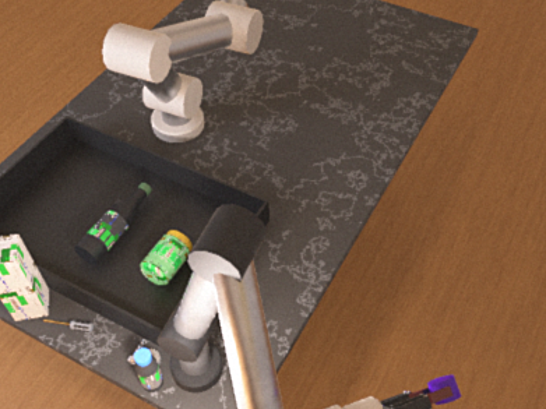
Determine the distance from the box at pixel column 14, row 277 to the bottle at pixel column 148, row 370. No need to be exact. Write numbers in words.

Thirty-two centimetres.

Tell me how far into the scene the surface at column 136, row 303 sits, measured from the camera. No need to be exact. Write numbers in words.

One hundred thirty-five centimetres.

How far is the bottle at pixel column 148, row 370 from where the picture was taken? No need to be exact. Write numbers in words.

One hundred sixteen centimetres.

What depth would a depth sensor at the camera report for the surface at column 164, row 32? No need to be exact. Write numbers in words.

One hundred forty-two centimetres.

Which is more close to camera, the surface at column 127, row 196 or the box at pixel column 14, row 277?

The box at pixel column 14, row 277.

